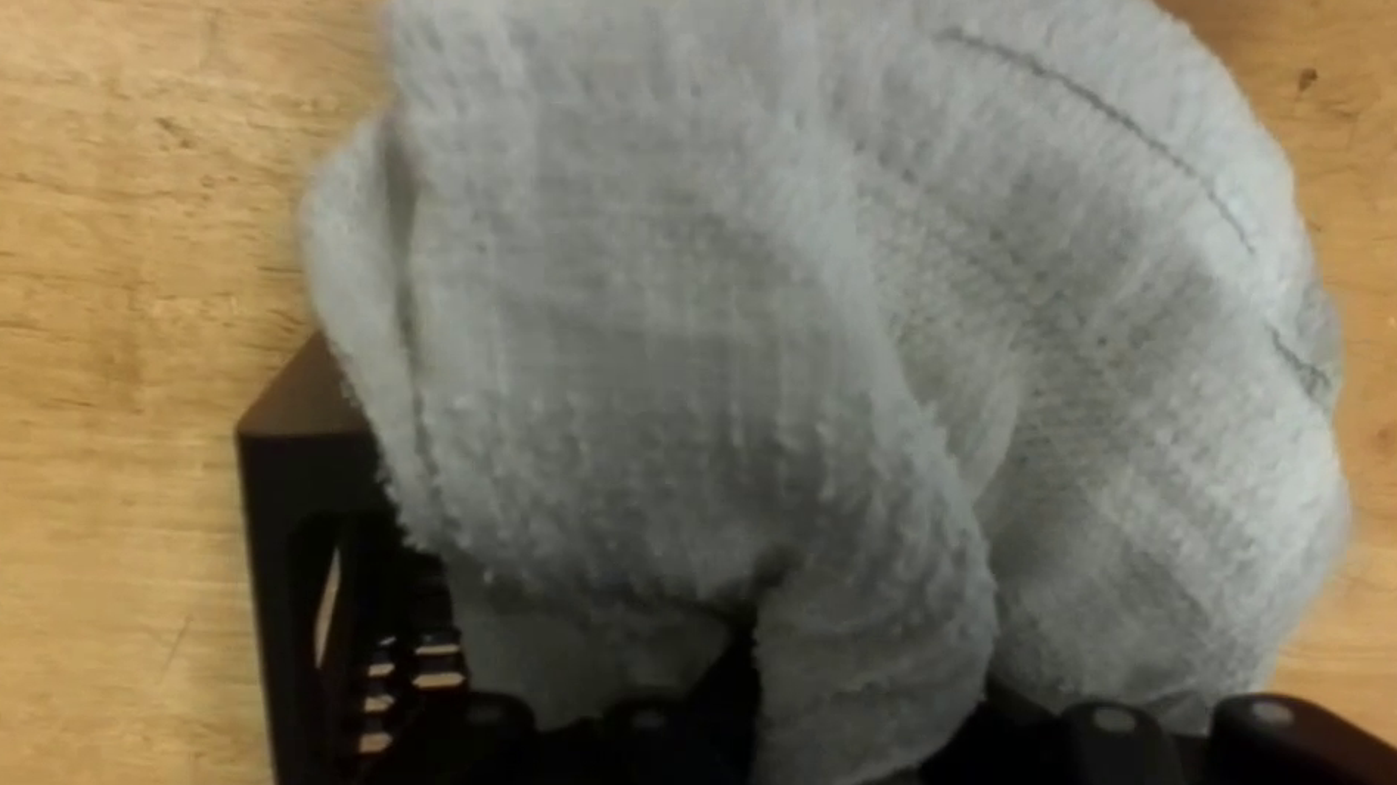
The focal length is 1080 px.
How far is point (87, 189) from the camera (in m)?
0.239
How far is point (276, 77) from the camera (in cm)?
24.0
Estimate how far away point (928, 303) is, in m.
0.137
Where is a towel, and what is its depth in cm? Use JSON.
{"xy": [978, 288], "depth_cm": 13.7}
